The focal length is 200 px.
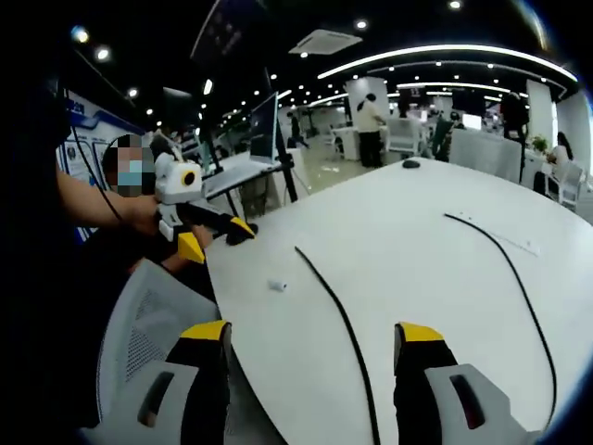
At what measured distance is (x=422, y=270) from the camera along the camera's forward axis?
30.8 cm

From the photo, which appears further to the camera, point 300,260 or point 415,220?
point 415,220

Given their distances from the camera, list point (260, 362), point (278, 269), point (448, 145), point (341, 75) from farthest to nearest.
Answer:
point (341, 75) → point (448, 145) → point (278, 269) → point (260, 362)

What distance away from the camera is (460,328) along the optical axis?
0.19 metres

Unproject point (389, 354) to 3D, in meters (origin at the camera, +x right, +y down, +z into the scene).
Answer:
(0.109, 0.160, 0.200)

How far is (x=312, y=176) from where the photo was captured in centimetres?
382.4

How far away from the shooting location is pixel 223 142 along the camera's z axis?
4472 mm

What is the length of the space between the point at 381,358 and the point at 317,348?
0.09 m

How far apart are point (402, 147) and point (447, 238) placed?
263.2 centimetres

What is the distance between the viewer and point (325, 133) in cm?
527.6

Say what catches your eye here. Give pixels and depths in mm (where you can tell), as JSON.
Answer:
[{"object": "white desk", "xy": [417, 241], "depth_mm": 378}, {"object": "thin black cable", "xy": [344, 316]}]

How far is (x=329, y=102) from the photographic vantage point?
5.02 meters

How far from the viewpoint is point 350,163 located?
410.2 centimetres

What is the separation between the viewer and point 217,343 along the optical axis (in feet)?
0.24

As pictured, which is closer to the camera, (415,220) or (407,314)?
(407,314)

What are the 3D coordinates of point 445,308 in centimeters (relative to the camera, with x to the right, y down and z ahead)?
(21.4, 11.9, 22.8)

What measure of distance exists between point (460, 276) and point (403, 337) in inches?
11.71

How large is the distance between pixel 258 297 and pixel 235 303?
45mm
